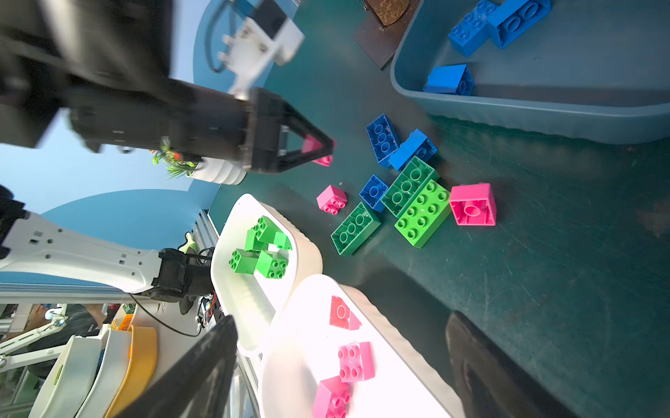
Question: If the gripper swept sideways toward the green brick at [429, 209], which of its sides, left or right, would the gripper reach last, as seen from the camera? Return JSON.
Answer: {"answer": "right"}

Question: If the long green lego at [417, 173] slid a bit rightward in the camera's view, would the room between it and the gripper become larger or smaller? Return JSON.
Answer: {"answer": "larger"}

